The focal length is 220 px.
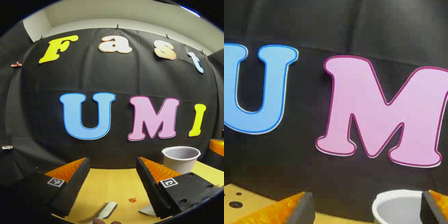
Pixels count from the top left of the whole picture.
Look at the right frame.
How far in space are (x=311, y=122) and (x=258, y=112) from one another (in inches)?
7.19

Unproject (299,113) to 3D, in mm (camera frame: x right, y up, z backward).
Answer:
(-110, -5, -642)

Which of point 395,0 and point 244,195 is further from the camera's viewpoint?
point 244,195

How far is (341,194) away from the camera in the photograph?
2.184 feet

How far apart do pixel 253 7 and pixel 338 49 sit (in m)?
0.34

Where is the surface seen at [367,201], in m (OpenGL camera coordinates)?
(0.094, -0.329, -0.645)

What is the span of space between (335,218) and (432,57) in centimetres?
68.1

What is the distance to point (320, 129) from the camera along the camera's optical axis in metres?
0.63

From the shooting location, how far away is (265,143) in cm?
69.1

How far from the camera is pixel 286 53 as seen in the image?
604 mm

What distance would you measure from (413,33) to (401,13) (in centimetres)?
7.2

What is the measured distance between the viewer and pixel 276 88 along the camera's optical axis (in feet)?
2.08

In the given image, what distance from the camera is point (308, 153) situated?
2.161 feet

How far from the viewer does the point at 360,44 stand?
551mm

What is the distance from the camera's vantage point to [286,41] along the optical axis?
60.6 cm

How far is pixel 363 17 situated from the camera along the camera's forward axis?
21.01 inches

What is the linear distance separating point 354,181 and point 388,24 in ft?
1.72

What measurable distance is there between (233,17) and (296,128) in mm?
482

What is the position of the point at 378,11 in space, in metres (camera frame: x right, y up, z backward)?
(0.106, 0.306, -0.521)

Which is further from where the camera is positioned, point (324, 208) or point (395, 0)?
point (324, 208)
